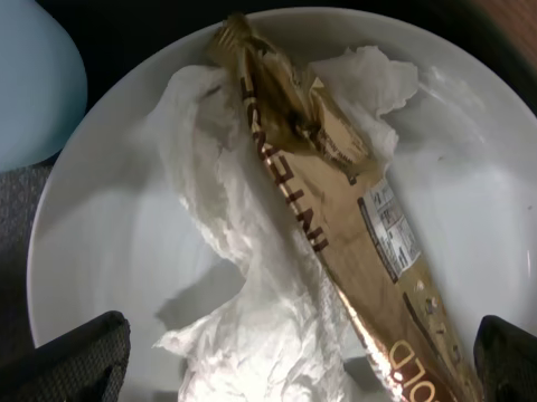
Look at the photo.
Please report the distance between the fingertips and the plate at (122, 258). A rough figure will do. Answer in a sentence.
The Euclidean distance from the gripper fingertips to the plate is 3in.
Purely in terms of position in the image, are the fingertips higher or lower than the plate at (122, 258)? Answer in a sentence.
In the image, the fingertips appear lower than the plate at (122, 258).
